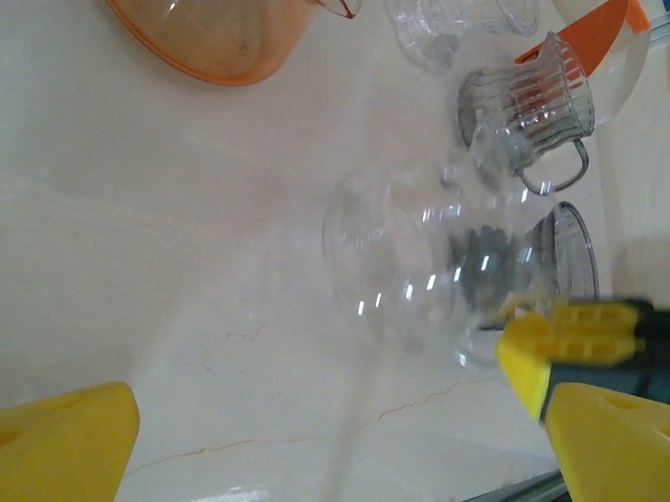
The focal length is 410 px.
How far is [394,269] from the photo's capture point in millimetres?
290

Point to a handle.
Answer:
(585,161)

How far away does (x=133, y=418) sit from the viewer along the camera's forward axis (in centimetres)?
9.4

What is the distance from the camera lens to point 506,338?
0.216 meters

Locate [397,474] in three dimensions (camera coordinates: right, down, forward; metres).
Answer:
(0.040, 0.144, 0.263)

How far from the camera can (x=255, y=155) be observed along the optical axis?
22.1cm

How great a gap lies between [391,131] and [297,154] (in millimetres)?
99

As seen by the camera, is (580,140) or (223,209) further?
(580,140)

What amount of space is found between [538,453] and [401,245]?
28.4 centimetres

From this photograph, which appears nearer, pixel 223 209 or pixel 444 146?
pixel 223 209

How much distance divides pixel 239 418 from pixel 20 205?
0.415 ft

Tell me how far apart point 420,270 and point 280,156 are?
142 mm

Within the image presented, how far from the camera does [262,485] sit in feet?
0.644

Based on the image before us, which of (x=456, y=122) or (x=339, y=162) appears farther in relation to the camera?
(x=456, y=122)

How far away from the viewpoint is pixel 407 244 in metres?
0.305

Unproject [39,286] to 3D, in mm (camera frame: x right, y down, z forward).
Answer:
(-107, 13, 147)

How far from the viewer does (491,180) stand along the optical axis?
407mm

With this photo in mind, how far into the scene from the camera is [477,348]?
14.01 inches
